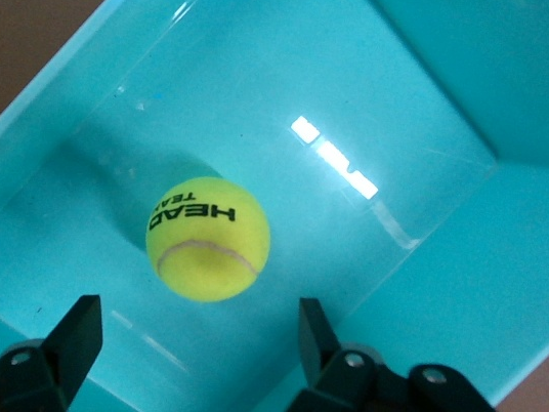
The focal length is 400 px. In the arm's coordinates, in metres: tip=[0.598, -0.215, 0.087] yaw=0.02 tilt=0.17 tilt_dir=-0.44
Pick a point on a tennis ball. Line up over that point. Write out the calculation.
Tennis ball: pixel (207, 230)
Spot straight below the gripper: (197, 287)
Offset right in the image: about 0.006 m
Offset up in the image: about 0.028 m
Image right, in the arm's axes = (cos(yaw), sin(yaw)) = (cos(0.02), sin(0.02)) = (1.000, 0.020)
Image up, in the arm's axes = (-sin(yaw), cos(yaw)) = (-0.020, 1.000)
Move = offset right * image right + offset up * image up = 0.006 * (1.000, 0.020) + 0.028 * (-0.020, 1.000) = (0.005, 0.028) m
New position = tip + move = (0.598, -0.215) + (0.005, 0.028) = (0.603, -0.187) m
Distance to move = sqrt(0.005^2 + 0.028^2) = 0.028 m
Already lined up (within 0.02 m)? 0.028 >= 0.02, so no
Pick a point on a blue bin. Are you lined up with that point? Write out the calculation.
Blue bin: pixel (352, 69)
Spot straight below the gripper: (197, 287)
Offset right in the image: about 0.104 m
Offset up in the image: about 0.102 m
Image right, in the arm's axes = (cos(yaw), sin(yaw)) = (cos(0.02), sin(0.02)) = (1.000, 0.020)
Image up, in the arm's axes = (-sin(yaw), cos(yaw)) = (-0.020, 1.000)
Move = offset right * image right + offset up * image up = 0.104 * (1.000, 0.020) + 0.102 * (-0.020, 1.000) = (0.102, 0.104) m
New position = tip + move = (0.598, -0.215) + (0.102, 0.104) = (0.700, -0.111) m
Distance to move = sqrt(0.102^2 + 0.104^2) = 0.146 m
Lined up (within 0.02 m)? 0.146 >= 0.02, so no
